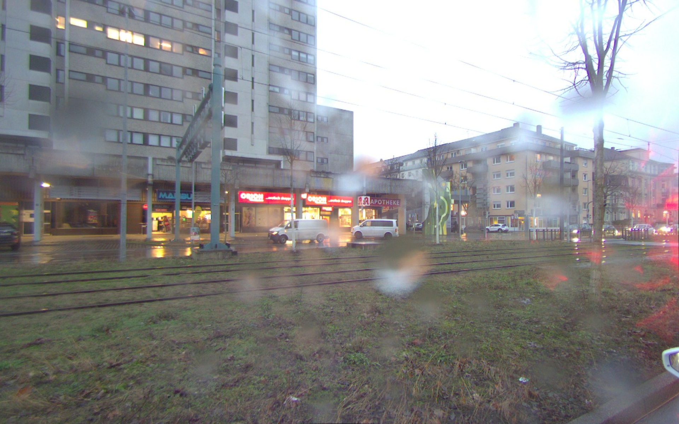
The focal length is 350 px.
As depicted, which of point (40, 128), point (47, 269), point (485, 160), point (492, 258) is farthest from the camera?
point (485, 160)

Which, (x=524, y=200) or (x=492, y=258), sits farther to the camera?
(x=524, y=200)

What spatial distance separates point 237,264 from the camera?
422 inches

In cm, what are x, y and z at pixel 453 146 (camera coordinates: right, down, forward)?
(2449, -1444, 7646)

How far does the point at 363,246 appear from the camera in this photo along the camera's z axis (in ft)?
56.2

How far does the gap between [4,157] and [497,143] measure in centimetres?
7022

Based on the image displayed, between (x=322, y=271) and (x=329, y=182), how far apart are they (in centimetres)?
2918

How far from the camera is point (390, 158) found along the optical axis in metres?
54.3

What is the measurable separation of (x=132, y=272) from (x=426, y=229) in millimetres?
40154

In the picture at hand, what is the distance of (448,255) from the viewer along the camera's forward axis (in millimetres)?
13409

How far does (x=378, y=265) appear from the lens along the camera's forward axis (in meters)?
10.4

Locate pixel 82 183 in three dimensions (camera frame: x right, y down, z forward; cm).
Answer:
(-2103, -244, 2821)

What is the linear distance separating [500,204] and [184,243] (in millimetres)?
58176

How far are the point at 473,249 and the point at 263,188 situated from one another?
29.8m

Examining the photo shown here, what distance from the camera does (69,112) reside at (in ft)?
120

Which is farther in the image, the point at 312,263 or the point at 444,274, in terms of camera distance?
the point at 312,263

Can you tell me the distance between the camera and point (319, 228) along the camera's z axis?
30.2 meters

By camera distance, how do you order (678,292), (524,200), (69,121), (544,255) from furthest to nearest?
(524,200) → (69,121) → (544,255) → (678,292)

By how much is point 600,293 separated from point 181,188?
105ft

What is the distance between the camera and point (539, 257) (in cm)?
1298

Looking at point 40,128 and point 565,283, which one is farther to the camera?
point 40,128

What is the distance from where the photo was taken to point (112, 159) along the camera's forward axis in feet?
91.1

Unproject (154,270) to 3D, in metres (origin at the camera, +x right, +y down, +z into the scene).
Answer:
(-4.93, 1.42, 9.17)
